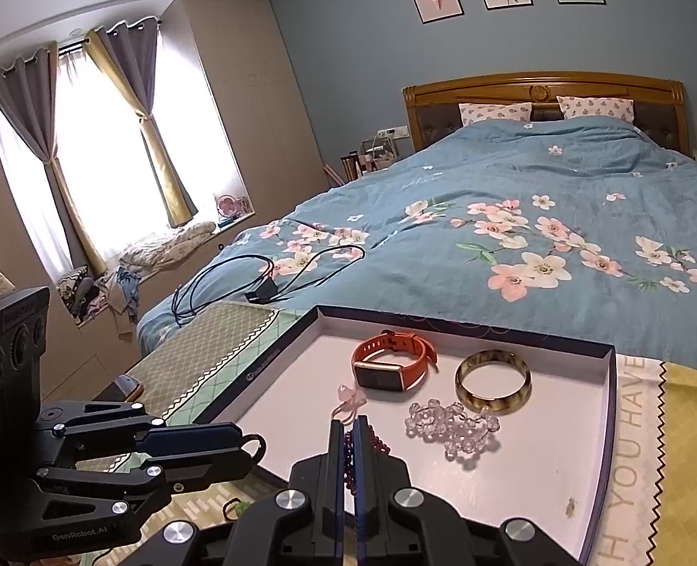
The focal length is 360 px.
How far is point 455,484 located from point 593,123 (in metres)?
1.875

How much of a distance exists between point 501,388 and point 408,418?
0.078 m

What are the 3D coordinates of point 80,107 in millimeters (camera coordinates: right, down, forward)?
(-1800, -1319, 1729)

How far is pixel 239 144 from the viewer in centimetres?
237.3

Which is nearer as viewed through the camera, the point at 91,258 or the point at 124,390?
the point at 124,390

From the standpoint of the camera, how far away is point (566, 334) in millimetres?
387

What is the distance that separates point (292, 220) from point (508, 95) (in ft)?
5.067

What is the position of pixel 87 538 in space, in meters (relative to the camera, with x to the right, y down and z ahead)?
(-0.103, 0.093, 0.083)

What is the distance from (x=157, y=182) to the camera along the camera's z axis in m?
2.283

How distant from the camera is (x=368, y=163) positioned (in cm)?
248.7

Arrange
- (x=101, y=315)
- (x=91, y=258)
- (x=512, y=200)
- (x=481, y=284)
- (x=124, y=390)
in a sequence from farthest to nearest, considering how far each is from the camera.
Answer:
(x=91, y=258)
(x=101, y=315)
(x=512, y=200)
(x=481, y=284)
(x=124, y=390)

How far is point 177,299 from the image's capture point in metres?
0.993

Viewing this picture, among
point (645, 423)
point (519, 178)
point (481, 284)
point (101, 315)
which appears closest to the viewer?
point (645, 423)

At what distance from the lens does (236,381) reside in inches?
11.95

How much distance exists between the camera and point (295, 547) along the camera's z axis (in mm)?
60

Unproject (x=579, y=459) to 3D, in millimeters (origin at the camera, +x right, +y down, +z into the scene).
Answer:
(153, 108, 176)

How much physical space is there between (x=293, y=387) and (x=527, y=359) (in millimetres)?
211

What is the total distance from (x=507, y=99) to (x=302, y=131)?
5.424 feet

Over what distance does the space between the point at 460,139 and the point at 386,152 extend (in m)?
0.882

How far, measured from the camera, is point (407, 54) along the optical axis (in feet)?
6.797

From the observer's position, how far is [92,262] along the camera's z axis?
6.190ft

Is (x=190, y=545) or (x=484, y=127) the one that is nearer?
(x=190, y=545)

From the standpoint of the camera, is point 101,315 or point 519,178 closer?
point 519,178
